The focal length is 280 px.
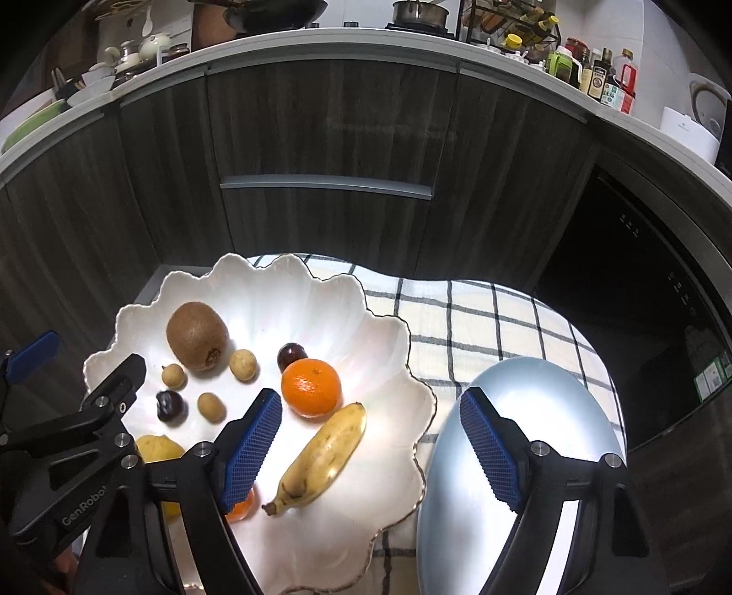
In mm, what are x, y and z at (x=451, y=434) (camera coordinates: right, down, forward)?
(66, 97, 208)

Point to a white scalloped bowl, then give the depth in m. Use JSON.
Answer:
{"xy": [275, 293], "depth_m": 0.263}

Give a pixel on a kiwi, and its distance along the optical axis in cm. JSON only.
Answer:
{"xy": [197, 335], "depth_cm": 20.6}

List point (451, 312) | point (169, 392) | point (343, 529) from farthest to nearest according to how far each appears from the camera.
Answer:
point (451, 312), point (169, 392), point (343, 529)

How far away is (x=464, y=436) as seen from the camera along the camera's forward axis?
21.5cm

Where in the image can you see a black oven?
(641,298)

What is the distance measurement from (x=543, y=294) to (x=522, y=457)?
2.872 ft

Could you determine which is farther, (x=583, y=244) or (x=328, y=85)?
(x=583, y=244)

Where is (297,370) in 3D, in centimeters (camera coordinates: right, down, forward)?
(-5.5, 4.2, 20.4)

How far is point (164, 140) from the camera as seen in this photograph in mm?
529

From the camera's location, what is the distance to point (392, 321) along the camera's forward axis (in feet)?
0.719

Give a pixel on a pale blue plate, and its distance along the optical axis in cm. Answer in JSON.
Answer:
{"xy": [526, 389], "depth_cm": 24.7}

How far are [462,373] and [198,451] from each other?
0.808ft

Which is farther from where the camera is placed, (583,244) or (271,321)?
(583,244)

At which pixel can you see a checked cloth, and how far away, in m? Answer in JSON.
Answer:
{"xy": [481, 321], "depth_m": 0.314}

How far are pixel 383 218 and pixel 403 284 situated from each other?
1.502 feet

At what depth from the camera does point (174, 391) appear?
19.5cm

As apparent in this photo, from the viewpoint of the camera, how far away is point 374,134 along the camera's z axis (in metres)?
0.565

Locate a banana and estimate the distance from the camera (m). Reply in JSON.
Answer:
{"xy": [325, 458], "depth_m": 0.177}

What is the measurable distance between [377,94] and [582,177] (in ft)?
1.864

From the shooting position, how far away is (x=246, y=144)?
0.582m

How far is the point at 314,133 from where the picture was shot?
0.566m

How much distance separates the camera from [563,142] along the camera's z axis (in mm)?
488
